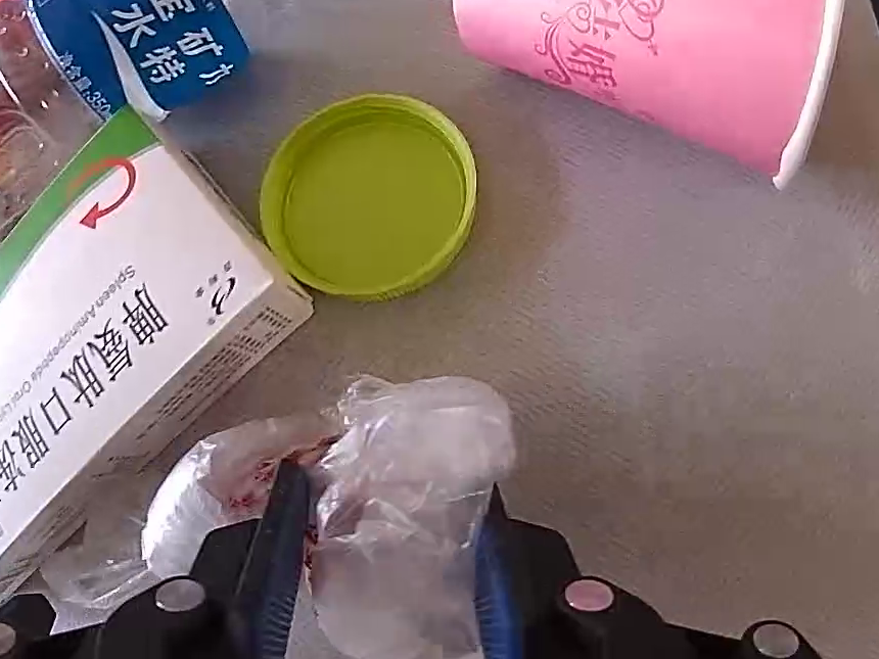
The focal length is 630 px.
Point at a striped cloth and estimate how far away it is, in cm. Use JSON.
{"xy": [598, 379], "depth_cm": 14.1}
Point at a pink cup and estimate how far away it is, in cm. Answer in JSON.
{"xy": [658, 21], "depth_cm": 10.5}
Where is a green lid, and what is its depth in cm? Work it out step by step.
Pixel: (368, 196)
Opposite edges: (259, 197), (477, 197)
Size in the image = 477 - 259 = 218 px
True size ~ 5.7 cm
Distance from the camera = focal length * true size / size in the image = 630 * 5.7 / 218 = 16.5 cm
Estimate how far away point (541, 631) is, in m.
0.074
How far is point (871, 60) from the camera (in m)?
0.137
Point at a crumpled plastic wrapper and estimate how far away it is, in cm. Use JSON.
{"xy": [404, 470], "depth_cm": 11.0}
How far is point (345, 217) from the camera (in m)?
0.162
